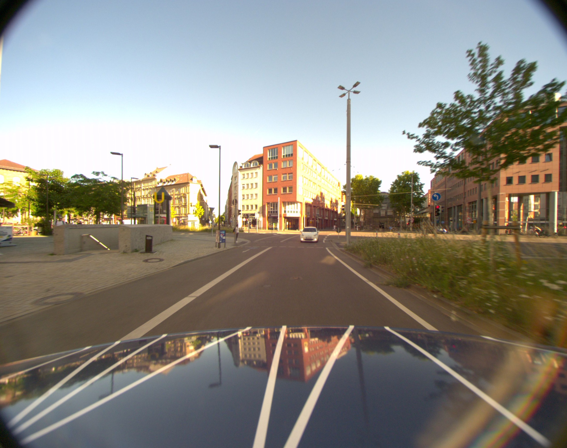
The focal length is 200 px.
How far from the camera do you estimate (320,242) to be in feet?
60.4

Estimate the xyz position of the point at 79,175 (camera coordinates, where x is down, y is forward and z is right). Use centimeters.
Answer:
(-512, 1997, -2057)

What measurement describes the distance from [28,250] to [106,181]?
15.5m

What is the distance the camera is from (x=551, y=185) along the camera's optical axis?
99.2 feet

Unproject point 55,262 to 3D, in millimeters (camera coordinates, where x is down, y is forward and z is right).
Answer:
(1455, 7953, -9176)

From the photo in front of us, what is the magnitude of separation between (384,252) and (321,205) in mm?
60457

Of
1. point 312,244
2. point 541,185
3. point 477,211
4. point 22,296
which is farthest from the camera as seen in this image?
point 477,211

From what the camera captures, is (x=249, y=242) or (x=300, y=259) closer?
(x=300, y=259)

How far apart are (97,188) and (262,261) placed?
2260 cm

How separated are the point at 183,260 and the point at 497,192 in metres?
47.5

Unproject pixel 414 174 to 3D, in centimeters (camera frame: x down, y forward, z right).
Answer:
(-1479, 5730, 3738)

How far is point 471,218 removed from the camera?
1452 inches

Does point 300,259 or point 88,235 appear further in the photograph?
point 88,235

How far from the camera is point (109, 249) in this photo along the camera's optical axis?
1256 cm

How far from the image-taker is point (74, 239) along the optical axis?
9516 mm

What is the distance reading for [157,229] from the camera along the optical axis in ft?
46.5

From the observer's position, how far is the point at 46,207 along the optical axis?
26.8 m

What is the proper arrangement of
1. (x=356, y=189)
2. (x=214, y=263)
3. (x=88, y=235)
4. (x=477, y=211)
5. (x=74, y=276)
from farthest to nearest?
(x=356, y=189), (x=477, y=211), (x=88, y=235), (x=214, y=263), (x=74, y=276)

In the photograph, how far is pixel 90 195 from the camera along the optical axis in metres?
20.5

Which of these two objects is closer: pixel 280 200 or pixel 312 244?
pixel 312 244

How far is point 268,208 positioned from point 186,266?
45.2m

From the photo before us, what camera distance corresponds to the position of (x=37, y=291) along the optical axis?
5183 mm

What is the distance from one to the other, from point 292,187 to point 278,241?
1273 inches
